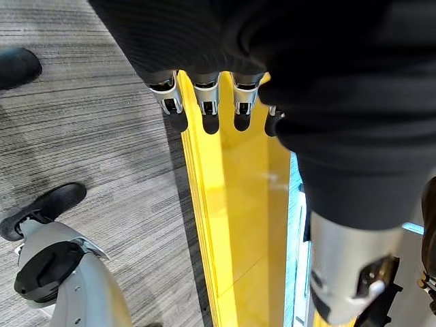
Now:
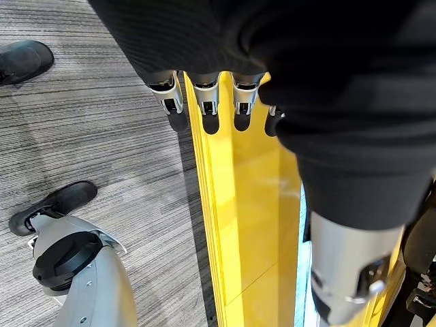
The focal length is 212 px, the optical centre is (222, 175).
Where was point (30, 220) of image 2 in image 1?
[20, 225]
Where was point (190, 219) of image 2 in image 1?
[181, 216]
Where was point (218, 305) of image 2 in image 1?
[211, 297]
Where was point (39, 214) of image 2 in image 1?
[28, 218]
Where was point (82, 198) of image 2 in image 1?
[71, 200]
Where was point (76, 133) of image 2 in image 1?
[62, 135]
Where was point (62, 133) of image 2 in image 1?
[47, 135]
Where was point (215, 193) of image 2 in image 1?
[205, 191]
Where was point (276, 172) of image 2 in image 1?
[264, 167]
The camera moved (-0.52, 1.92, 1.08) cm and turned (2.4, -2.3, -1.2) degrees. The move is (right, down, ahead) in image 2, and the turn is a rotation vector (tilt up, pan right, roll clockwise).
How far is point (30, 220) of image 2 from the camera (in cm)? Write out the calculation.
Same point in image 1: (20, 225)
Lens distortion: small
Corrected for the turn = (20, 225) rotated by (-2.4, 2.3, 1.2) degrees = (33, 228)
Shift in y = 228 - 220 = 8 px, too small to triangulate
Depth ≈ 43.0 cm
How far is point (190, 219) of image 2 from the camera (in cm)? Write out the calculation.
Same point in image 1: (181, 216)
Lens distortion: small
Corrected for the turn = (181, 216) rotated by (-2.4, 2.3, 1.2) degrees = (188, 224)
Shift in y = 224 - 219 = 5 px, too small to triangulate
Depth ≈ 75.0 cm
